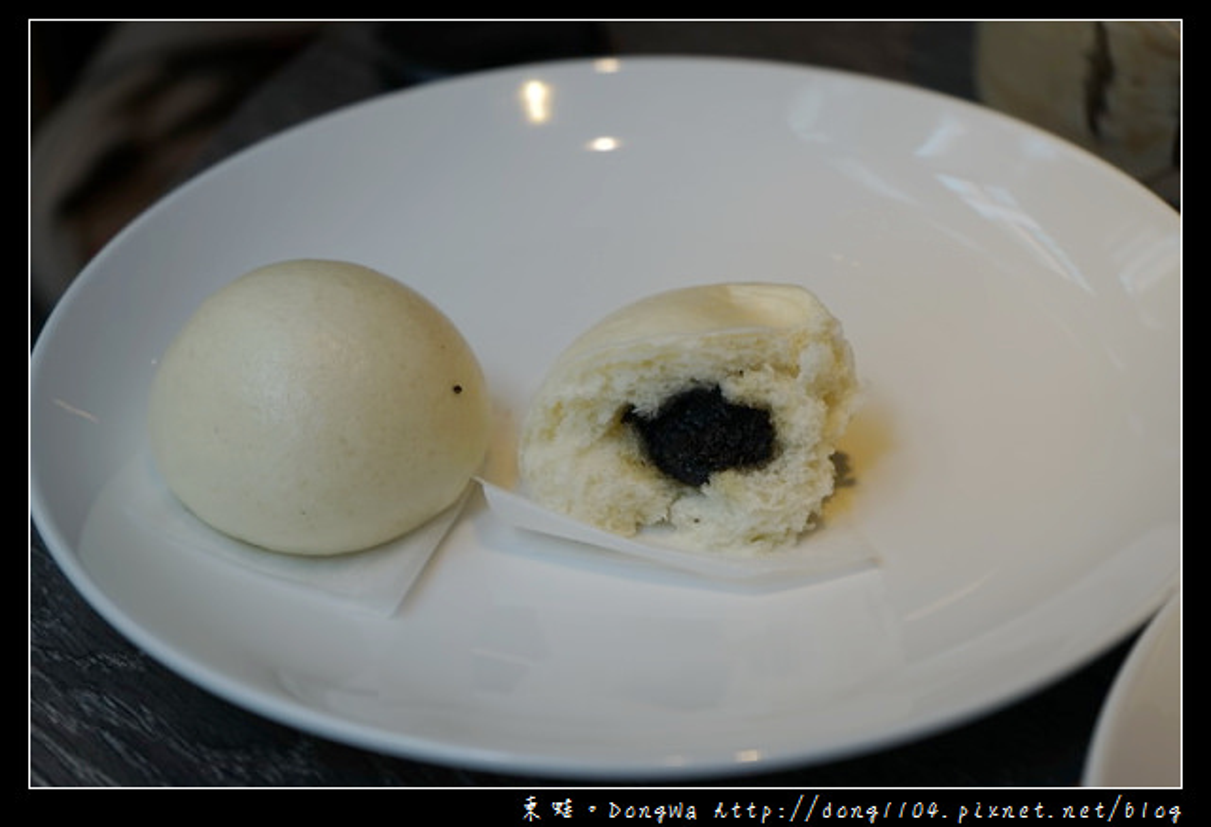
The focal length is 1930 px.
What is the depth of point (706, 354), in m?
0.340
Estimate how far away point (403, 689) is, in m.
0.316
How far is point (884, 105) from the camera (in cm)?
43.4
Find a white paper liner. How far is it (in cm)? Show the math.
Location: (665, 549)
Endpoints: (491, 508), (877, 564)
Apparent size = √((877 - 491)² + (564 - 508)²) = 390 px
Actual size ≈ 6.9 cm
Depth = focal length × actual size / apparent size = 1930 × 6.9 / 390 = 34.1 cm
